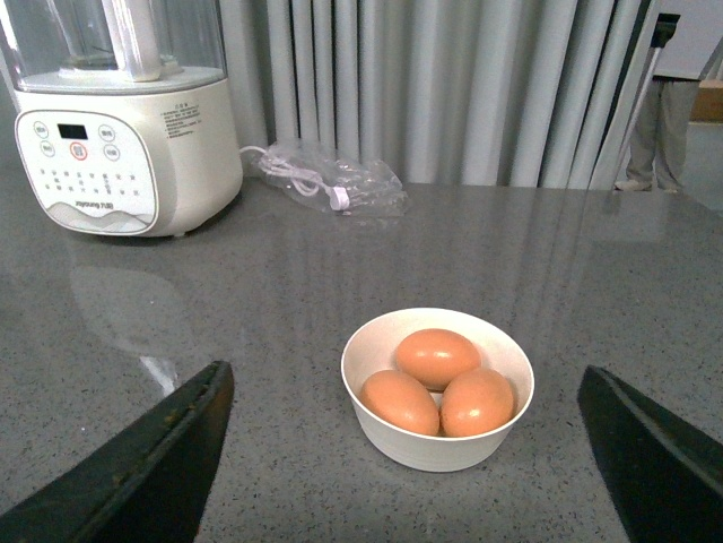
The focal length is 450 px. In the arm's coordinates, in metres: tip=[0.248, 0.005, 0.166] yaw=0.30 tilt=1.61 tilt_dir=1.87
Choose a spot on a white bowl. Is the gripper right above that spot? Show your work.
White bowl: pixel (434, 446)
Where the gripper would land: below the picture
Offset right in the picture ≈ 0.028 m
Offset up in the picture ≈ 0.094 m
Picture right, in the arm's axes = (cos(yaw), sin(yaw)) = (cos(0.30), sin(0.30)) = (0.955, 0.296)
Picture up, in the arm's axes = (-sin(yaw), cos(yaw)) = (-0.296, 0.955)
Move = offset right * picture right + offset up * picture up = 0.028 * (0.955, 0.296) + 0.094 * (-0.296, 0.955) = (-0.001, 0.098) m
New position = tip + move = (0.248, 0.005) + (-0.001, 0.098) = (0.247, 0.103) m
Distance to move = sqrt((-0.001)^2 + 0.098^2) = 0.098 m
Lined up (within 0.02 m)? 0.098 >= 0.02, so no
